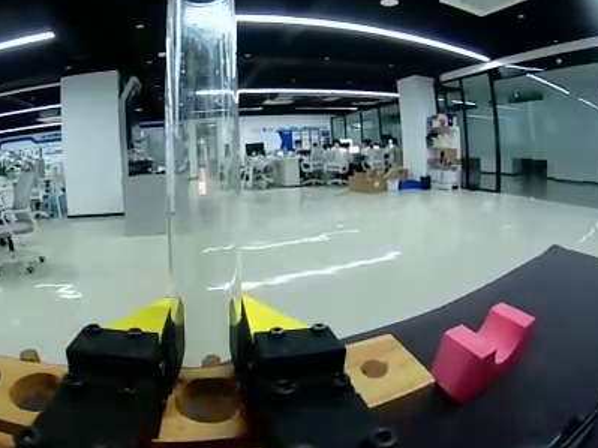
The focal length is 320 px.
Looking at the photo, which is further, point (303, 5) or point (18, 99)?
point (18, 99)

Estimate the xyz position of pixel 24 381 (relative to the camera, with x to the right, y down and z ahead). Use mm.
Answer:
(-90, 62, 71)

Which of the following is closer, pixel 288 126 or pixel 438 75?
pixel 288 126

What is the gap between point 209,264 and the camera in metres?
0.092

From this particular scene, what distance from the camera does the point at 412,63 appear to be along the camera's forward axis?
5.385 meters

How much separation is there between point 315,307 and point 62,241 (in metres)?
2.974

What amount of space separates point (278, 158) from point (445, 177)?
361.2cm

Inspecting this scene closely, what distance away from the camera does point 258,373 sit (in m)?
0.076

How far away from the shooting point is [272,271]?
2614 millimetres

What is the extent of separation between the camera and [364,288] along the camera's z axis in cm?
234.3

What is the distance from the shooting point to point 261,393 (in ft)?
0.230

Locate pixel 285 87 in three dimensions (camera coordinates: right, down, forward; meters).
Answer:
(-0.157, -2.335, 5.130)

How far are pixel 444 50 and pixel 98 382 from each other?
20.604ft

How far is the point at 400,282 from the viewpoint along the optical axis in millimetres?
2433

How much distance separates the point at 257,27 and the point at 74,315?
3.901m

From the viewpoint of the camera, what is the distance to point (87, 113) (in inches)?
152.06

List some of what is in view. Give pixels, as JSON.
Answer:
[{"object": "upright glass test tube", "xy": [203, 168]}]

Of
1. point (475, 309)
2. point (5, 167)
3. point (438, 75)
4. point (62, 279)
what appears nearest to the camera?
point (475, 309)
